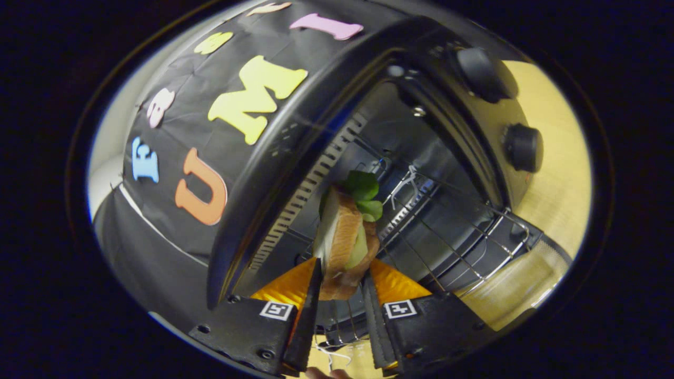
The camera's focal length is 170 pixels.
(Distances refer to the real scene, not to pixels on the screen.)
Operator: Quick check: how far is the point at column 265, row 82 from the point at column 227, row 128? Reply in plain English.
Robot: distance from the point at column 265, row 82 to the point at column 227, row 128 is roughly 9.5 in
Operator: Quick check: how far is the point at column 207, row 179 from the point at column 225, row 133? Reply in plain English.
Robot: distance from the point at column 207, row 179 to the point at column 225, row 133 is roughly 8.9 in
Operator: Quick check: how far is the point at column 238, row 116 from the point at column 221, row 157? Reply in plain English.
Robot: distance from the point at column 238, row 116 to the point at column 221, row 157 is roughly 7.4 in
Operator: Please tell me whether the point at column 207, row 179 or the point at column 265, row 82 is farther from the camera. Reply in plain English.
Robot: Of the point at column 207, row 179 and the point at column 265, row 82, the more remote from the camera is the point at column 207, row 179.
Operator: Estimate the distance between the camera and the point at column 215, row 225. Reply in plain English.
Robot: The distance from the camera to the point at column 215, row 225 comes out to 23.5 in.
